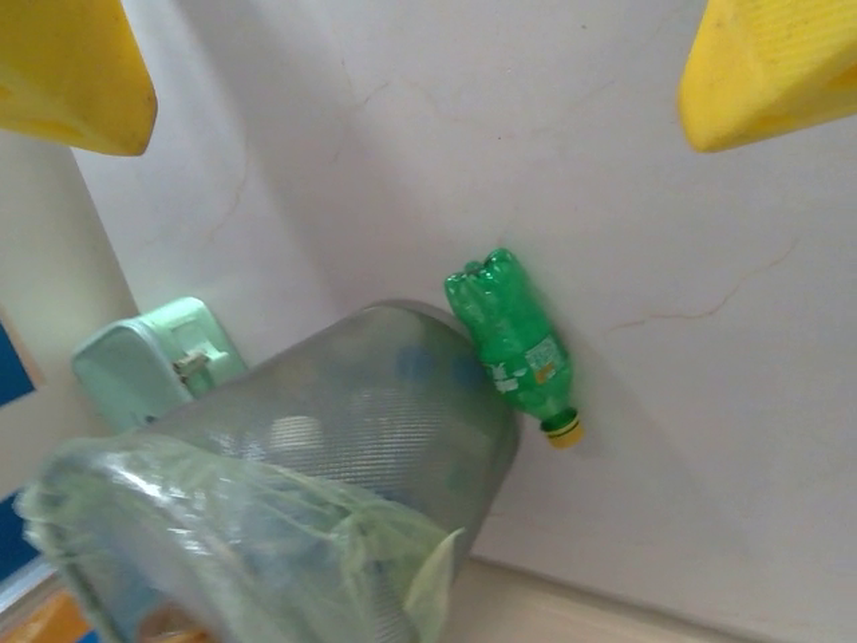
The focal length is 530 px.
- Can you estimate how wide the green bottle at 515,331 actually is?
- 5.8 cm
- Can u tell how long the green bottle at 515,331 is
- 16.3 cm
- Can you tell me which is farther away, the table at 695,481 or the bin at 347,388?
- The table
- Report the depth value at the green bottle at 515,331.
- 38.2 cm
